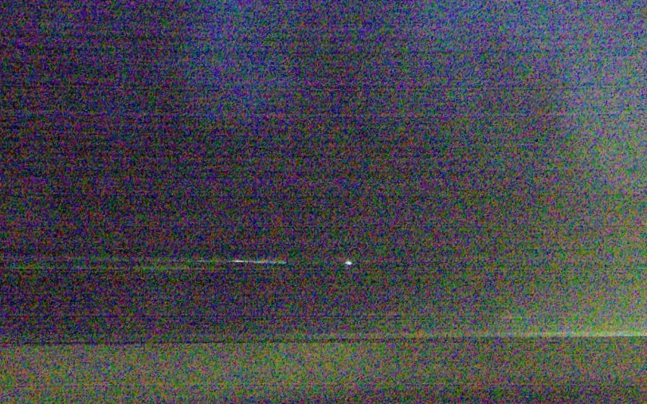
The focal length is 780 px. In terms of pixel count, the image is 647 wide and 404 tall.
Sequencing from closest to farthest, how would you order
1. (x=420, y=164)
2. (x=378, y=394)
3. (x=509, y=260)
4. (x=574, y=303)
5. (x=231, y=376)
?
(x=231, y=376) < (x=378, y=394) < (x=420, y=164) < (x=574, y=303) < (x=509, y=260)

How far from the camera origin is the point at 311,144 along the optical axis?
38.3 m

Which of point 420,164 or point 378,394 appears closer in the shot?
point 378,394

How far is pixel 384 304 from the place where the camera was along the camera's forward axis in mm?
34439

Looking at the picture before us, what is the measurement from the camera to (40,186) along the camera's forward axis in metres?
27.6

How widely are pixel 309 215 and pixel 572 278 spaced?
1888 cm

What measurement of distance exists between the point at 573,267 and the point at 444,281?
1281 centimetres

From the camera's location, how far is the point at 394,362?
551 cm

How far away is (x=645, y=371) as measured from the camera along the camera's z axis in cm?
653

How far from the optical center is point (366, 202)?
42158 millimetres

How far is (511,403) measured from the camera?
5865 millimetres

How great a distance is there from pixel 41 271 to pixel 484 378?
29.5 meters

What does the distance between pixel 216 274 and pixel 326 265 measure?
609 centimetres

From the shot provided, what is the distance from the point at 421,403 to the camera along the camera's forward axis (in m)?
5.55

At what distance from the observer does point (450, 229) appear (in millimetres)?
38722

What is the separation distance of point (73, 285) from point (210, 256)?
1471 cm

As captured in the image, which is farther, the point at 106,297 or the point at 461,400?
the point at 106,297

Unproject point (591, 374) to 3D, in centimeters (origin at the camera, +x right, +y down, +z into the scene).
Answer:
(221, 135, 627)

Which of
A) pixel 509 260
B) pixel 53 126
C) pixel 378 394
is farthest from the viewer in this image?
pixel 509 260

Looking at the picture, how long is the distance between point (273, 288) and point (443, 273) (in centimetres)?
950

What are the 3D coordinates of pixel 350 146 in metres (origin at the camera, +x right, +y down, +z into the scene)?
(1.32, -2.50, 37.72)

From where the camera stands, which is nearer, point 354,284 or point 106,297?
point 106,297

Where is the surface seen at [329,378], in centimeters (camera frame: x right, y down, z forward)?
(4, 115, 521)
